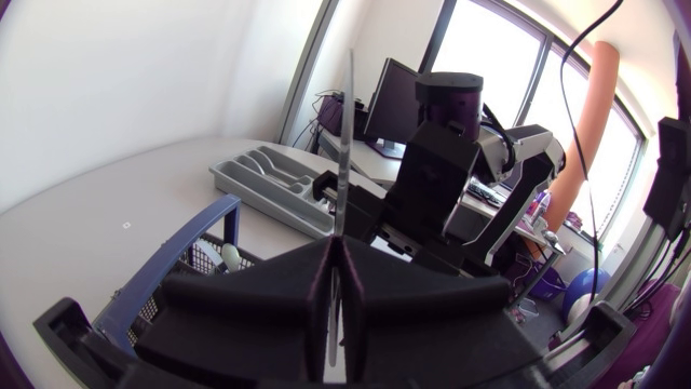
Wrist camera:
Tell me if the point at (520, 58) is nearer to the camera than 300 cm.
Yes.

How much farther off is the point at (335, 85) than the point at (138, 124)?
Approx. 155.7 cm.

Is distance camera to the point at (141, 241) smaller than 53 cm?
Yes.

